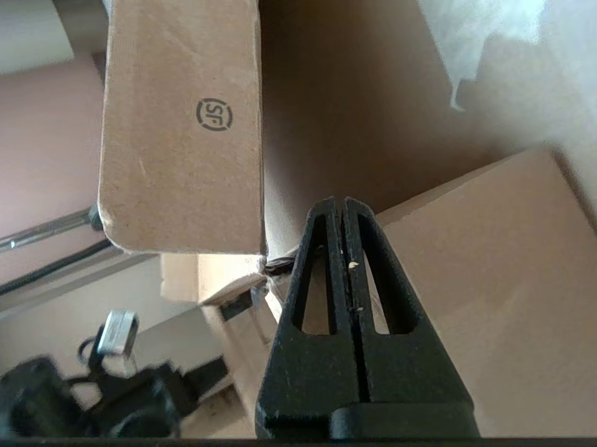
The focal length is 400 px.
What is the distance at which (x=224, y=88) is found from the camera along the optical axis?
0.433ft

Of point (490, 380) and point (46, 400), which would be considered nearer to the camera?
point (490, 380)

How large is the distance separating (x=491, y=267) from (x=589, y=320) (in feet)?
0.143

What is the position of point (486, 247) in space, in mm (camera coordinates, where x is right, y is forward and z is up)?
(70, 148, -9)

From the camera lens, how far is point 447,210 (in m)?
0.147

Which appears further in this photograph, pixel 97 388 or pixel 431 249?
pixel 97 388

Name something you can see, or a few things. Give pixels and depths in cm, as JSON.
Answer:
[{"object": "raised lid", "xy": [183, 124], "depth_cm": 12.6}, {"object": "shoebox", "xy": [466, 267], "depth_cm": 14.5}]

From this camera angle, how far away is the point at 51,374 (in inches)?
13.75

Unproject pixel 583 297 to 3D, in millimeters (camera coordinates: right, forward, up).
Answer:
(109, 150, -28)

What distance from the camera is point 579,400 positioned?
0.463 feet

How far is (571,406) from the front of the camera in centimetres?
14.1

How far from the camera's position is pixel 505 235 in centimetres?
15.0

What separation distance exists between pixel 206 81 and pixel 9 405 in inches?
13.21

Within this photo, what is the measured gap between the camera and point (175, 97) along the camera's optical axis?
127mm

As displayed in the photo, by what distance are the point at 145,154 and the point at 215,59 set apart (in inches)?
1.59

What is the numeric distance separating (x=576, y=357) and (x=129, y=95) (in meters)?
0.179

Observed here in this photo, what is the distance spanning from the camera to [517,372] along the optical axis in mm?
139
